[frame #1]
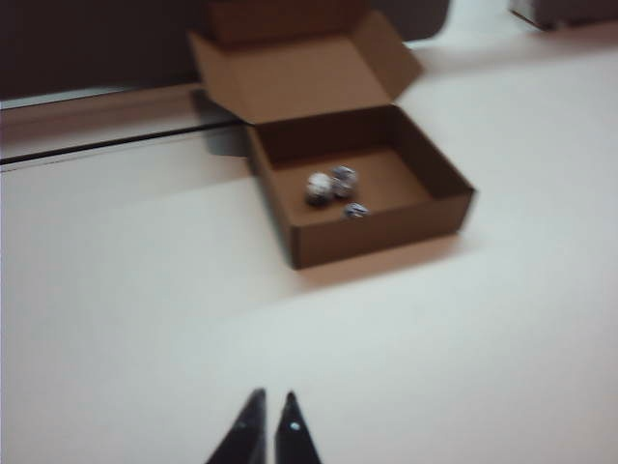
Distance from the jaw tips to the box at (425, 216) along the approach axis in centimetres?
Still 35.0 cm.
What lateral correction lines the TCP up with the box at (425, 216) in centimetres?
Maybe 12.0 cm right.
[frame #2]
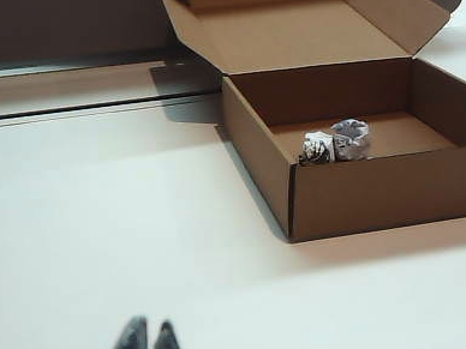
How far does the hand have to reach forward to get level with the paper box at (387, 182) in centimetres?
24.7 cm or so.
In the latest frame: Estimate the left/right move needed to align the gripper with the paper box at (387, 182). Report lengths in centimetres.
13.3 cm right or so.
